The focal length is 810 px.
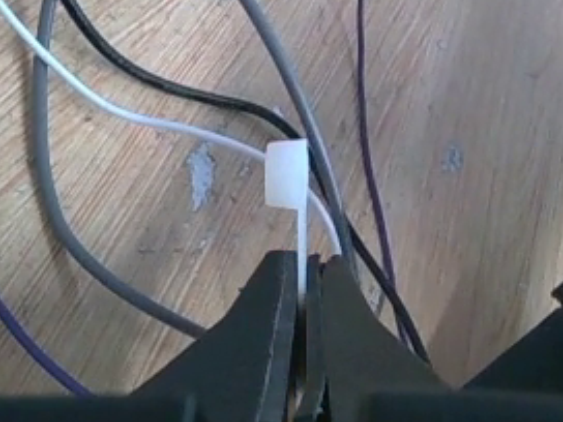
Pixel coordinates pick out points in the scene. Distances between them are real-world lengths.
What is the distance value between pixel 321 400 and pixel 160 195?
10.3 centimetres

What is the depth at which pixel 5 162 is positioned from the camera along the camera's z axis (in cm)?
15.1

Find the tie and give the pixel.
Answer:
(282, 181)

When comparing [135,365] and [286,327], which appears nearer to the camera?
[286,327]

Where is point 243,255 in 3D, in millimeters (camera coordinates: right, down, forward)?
(-9, 10, 189)

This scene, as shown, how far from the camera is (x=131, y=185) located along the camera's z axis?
0.561ft

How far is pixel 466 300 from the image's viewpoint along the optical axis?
255 mm

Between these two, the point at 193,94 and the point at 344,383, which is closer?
the point at 344,383

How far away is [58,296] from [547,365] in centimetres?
13.8

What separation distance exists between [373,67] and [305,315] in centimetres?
16.0

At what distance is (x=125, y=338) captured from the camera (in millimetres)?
159

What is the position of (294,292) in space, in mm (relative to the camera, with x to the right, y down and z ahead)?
(2, 12, 120)

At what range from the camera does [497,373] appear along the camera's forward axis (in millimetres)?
222

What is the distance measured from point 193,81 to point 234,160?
0.021 meters

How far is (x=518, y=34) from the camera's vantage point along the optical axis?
0.351m

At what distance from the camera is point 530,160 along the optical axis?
0.321 metres

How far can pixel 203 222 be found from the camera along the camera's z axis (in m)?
0.183

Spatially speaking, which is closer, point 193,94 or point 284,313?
point 284,313
